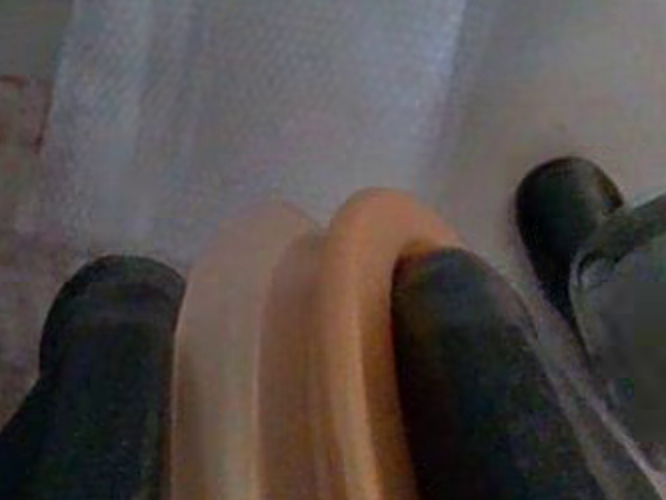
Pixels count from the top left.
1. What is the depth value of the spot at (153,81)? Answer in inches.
24.2 inches from the camera.
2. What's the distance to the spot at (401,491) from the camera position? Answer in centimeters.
About 6.6 centimeters from the camera.
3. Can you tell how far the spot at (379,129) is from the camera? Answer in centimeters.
Close to 59.4 centimeters.
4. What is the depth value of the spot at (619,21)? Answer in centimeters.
It's 56.7 centimeters away.
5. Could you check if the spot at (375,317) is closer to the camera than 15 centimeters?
Yes
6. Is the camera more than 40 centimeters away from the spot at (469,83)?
Yes
